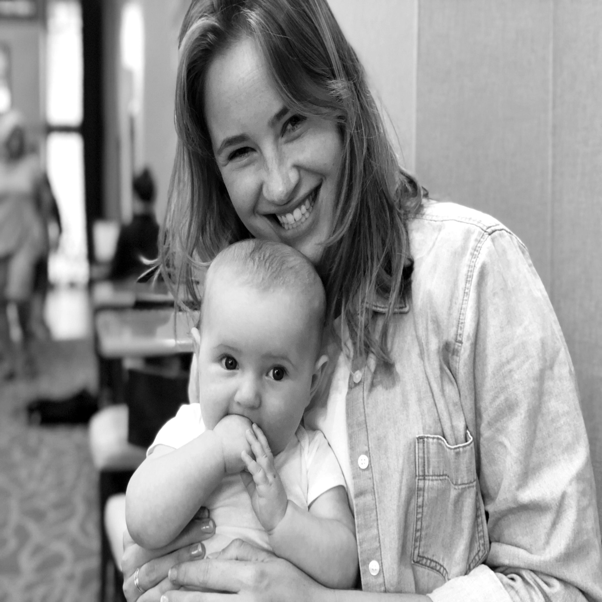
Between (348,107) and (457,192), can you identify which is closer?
(348,107)

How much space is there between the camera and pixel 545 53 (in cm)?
157

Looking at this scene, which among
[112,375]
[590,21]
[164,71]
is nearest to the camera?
[590,21]

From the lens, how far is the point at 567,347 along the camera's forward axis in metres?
1.15

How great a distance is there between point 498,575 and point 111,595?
192 centimetres

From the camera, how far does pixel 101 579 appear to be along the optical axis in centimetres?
246

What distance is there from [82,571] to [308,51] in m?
2.50

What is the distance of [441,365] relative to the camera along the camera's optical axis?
1.11 metres

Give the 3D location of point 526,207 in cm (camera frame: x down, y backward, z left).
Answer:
(-21, -162, -51)

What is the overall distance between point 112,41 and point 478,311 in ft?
35.8

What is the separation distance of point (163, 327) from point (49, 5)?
9795 mm

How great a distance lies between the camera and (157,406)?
2070 millimetres

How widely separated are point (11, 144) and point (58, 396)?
223cm

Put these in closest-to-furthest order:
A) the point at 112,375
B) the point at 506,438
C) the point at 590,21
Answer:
the point at 506,438
the point at 590,21
the point at 112,375

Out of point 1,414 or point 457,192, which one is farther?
point 1,414

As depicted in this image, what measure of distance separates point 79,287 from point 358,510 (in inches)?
463

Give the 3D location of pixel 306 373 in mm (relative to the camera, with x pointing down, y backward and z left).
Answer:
(114, -1112, -9)

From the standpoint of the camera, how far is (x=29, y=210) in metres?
6.10

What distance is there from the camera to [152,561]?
116cm

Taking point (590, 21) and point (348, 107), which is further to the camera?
point (590, 21)

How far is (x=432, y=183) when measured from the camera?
5.24 feet

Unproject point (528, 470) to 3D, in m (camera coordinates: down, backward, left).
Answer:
(0.25, -1.04, -0.33)

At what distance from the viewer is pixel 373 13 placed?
5.41 ft
